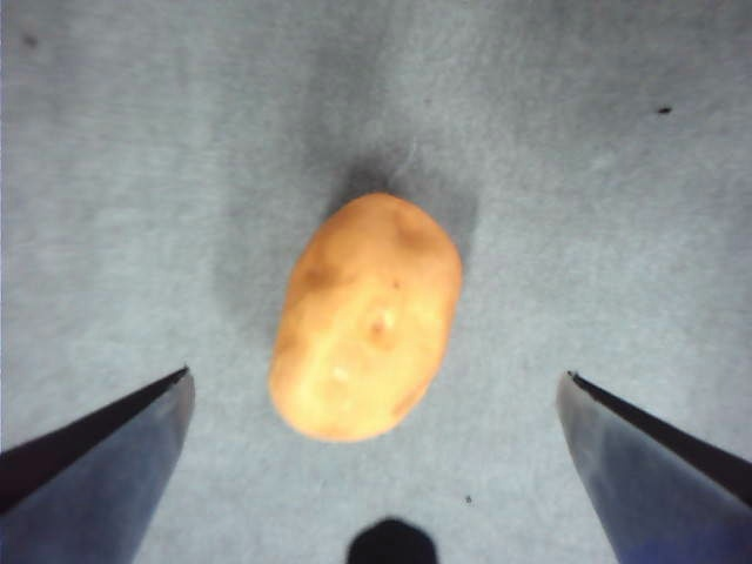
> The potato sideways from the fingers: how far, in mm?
6 mm left
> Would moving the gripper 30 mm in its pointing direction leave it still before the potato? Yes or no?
yes
